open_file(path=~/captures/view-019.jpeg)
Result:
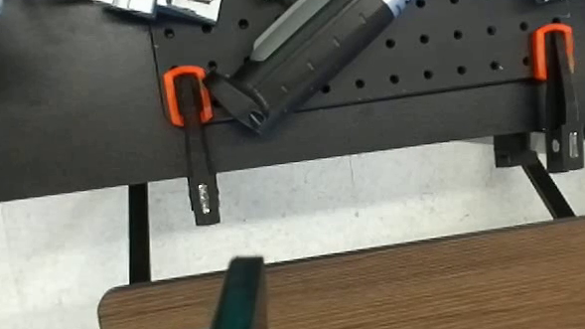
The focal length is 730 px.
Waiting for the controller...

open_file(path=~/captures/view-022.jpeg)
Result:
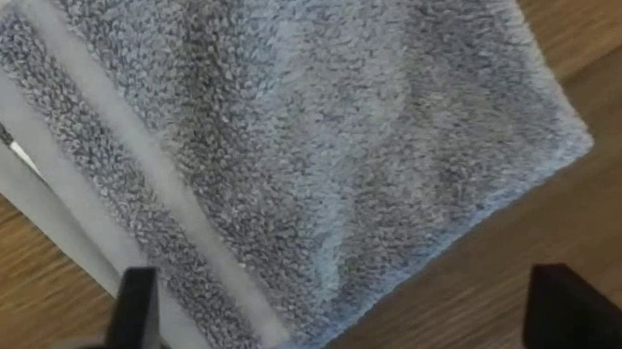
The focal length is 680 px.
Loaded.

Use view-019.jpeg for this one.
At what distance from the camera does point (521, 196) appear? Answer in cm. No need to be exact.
150
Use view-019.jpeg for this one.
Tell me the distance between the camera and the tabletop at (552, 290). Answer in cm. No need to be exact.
69
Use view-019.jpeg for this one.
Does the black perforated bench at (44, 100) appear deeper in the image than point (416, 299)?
no
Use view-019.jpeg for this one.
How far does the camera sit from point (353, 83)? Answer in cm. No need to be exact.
59
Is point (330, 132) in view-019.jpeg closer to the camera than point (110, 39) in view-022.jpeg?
no
